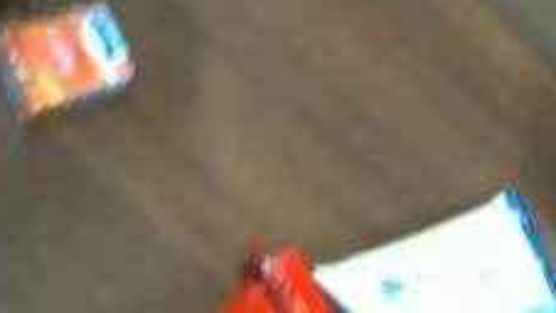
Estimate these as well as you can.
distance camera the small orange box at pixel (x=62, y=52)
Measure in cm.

Estimated at 48.7 centimetres.

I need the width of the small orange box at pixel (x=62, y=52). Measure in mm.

Something like 77 millimetres.

